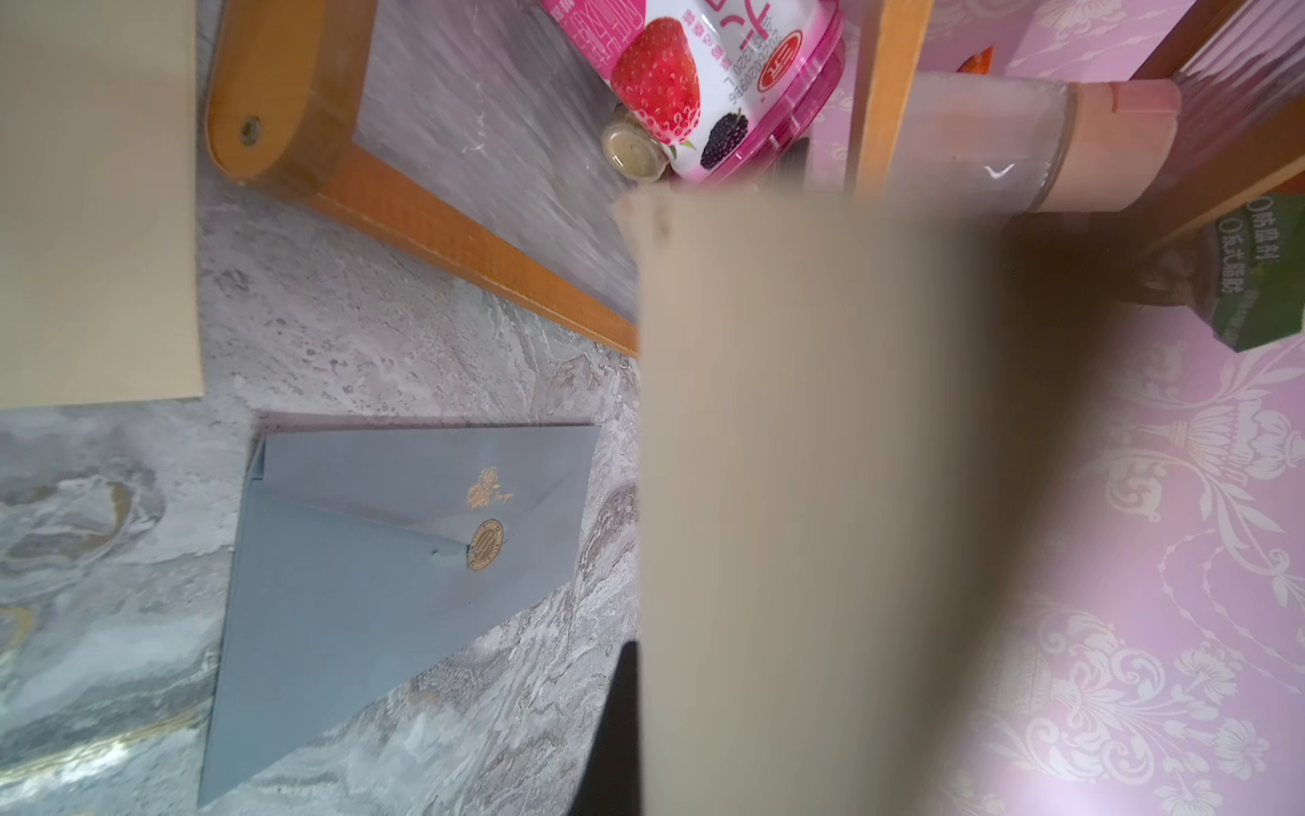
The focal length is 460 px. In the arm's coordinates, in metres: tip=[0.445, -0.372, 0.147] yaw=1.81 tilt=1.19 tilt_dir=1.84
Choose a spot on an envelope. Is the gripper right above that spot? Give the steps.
Envelope: at (360, 596)
Spot straight below the gripper: (252, 508)
Offset right in the image ≈ 0.020 m
Offset up in the image ≈ -0.054 m
Image right, in the arm's axes = (cos(yaw), sin(yaw)) = (cos(1.81), sin(1.81)) = (-0.237, 0.972)
Image up, in the arm's axes = (-sin(yaw), cos(yaw)) = (-0.972, -0.237)
Move = offset right × image right + offset up × image up = 0.020 × (-0.237, 0.972) + (-0.054) × (-0.972, -0.237) = (0.048, 0.032) m
Target = tip + move = (0.445, -0.372) + (0.048, 0.032) = (0.493, -0.340) m
Distance to move = √(0.048² + 0.032²) = 0.058 m
Lined up (within 0.02 m)? 0.058 ≥ 0.02, so no
